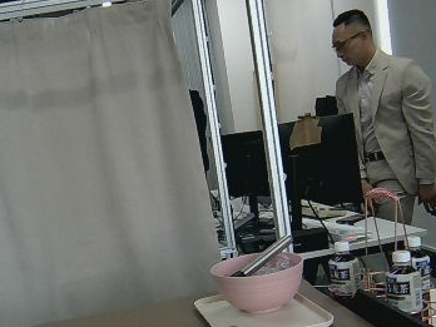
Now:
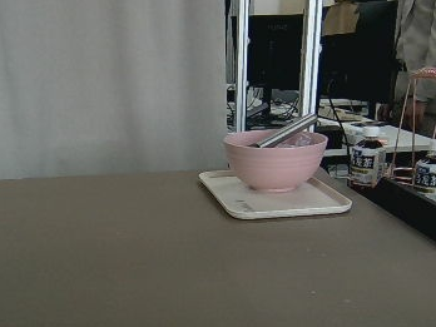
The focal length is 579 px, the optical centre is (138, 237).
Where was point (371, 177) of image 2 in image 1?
[350, 287]
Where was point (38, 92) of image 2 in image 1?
[40, 236]
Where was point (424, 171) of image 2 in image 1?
[392, 281]
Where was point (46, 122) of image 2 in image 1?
[51, 262]
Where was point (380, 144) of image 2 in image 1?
[351, 256]
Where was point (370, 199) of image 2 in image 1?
[351, 310]
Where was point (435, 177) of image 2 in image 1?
[403, 285]
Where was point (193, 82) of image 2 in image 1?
[181, 207]
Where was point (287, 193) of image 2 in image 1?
[275, 312]
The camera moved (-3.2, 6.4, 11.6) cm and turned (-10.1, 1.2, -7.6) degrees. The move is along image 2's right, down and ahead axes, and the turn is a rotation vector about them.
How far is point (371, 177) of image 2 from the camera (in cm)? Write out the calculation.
In image 1: (350, 287)
Lens distortion: small
With the camera's turn undone = (350, 287) rotated by (10.1, -1.2, 7.6) degrees = (334, 212)
Disparity in x = 334 - 371 = -37 px
Pixels from centre = 334 - 138 = 196 px
Depth = (focal length · move right - pixels from centre · move ahead) / disparity = (579 · (-3.2) - 196 · 11.6) / (-37) = (-1852.8 - 2273.6) / (-37) = -4126.4 / (-37) = 111.5 cm
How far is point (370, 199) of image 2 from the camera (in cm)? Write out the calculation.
In image 1: (351, 310)
Lens distortion: small
With the camera's turn undone = (351, 310) rotated by (10.1, -1.2, 7.6) degrees = (331, 234)
Disparity in x = 331 - 370 = -39 px
Pixels from centre = 331 - 138 = 193 px
Depth = (focal length · move right - pixels from centre · move ahead) / disparity = (579 · (-3.2) - 193 · 11.6) / (-39) = (-1852.8 - 2238.8) / (-39) = -4091.6 / (-39) = 104.9 cm
